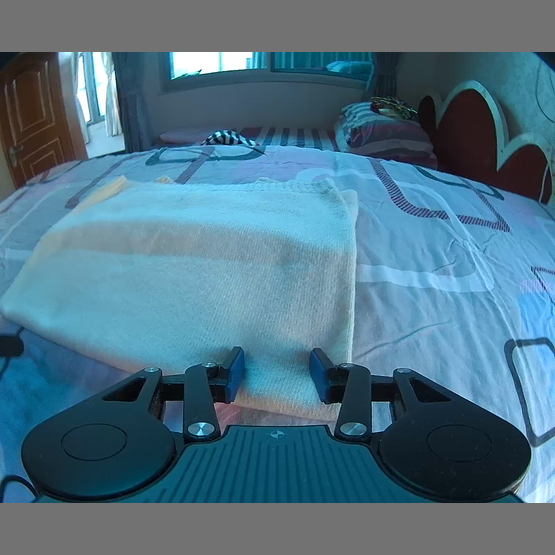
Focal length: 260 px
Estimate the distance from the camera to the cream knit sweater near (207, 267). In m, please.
0.202 m
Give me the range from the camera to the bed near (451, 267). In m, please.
0.232 m
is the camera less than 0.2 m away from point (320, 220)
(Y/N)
N
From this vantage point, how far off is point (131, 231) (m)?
0.229 m
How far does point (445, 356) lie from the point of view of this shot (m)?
0.163 m
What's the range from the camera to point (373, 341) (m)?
0.173 m
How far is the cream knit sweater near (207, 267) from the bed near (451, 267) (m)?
0.244 m
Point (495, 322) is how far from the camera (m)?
0.181 m
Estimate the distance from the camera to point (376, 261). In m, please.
0.234 m
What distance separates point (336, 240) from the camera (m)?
0.212 m
